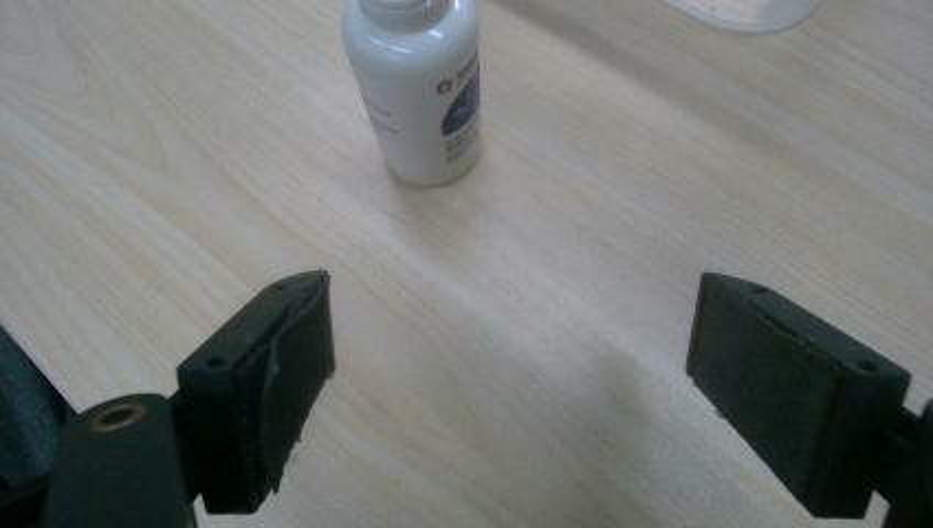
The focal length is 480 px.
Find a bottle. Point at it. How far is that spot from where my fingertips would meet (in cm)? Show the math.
Where the fingertips would meet: at (503, 291), depth ~ 11.2 cm
Bottle: at (414, 93), depth ~ 10.5 cm
Ahead = object depth - fingertip depth = 10.5 - 11.2 = -0.7 cm
Right of the fingertips ~ -2.0 cm
Down from the fingertips ~ -4.4 cm
Distance = sqrt(ahead**2 + right**2 + down**2) = sqrt((-0.7)**2 + (-2.0)**2 + (-4.4)**2) = 4.9 cm
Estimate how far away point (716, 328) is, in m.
0.086
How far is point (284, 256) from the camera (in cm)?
13.8
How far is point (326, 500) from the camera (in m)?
0.115
